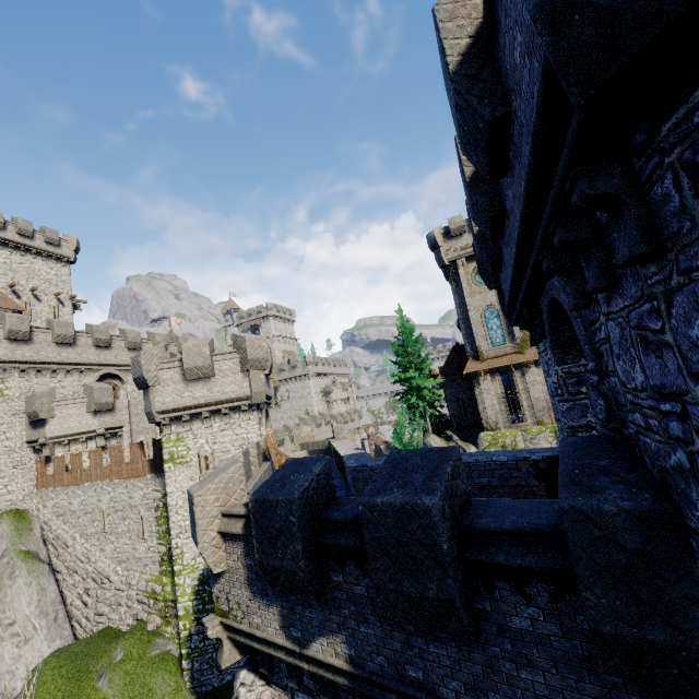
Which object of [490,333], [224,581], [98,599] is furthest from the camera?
[490,333]

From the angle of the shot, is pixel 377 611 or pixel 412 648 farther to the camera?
pixel 377 611

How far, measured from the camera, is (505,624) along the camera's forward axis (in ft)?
15.3

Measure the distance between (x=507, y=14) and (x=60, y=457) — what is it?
32.2 meters

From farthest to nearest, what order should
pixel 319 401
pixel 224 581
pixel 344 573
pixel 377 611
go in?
pixel 319 401, pixel 224 581, pixel 344 573, pixel 377 611

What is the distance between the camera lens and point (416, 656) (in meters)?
5.39

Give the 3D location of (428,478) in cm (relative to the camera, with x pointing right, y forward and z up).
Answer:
(119, 527, -195)

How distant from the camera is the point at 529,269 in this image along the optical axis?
5621 mm

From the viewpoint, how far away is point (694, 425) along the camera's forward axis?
2674 millimetres

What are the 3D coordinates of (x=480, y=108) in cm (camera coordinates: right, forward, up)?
(149, 398, 274)

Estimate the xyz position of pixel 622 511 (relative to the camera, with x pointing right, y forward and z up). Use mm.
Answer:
(2750, 3527, -1637)

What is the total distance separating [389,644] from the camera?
18.6 ft

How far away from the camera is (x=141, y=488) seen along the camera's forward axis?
21.3m

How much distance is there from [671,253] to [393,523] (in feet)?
14.7

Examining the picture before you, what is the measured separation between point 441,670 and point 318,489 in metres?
3.30

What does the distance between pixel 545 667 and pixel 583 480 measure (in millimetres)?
2499

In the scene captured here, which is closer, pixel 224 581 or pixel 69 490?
pixel 224 581

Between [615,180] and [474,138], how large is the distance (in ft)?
7.91

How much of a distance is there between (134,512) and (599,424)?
2508 centimetres

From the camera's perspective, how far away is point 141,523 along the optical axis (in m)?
21.0

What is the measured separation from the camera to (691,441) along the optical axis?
2.77 m

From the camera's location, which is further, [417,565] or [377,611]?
[377,611]

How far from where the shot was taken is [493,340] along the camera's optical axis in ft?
106
